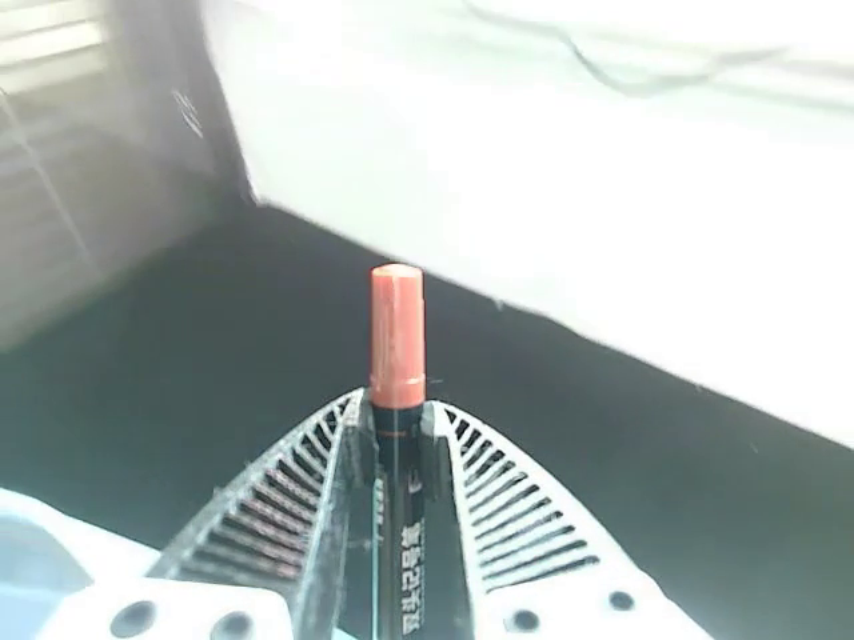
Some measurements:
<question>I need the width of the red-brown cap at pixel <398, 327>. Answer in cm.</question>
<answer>1.1 centimeters</answer>
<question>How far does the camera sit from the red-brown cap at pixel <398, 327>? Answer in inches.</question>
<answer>5.0 inches</answer>
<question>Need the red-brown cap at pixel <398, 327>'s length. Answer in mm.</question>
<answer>30 millimeters</answer>
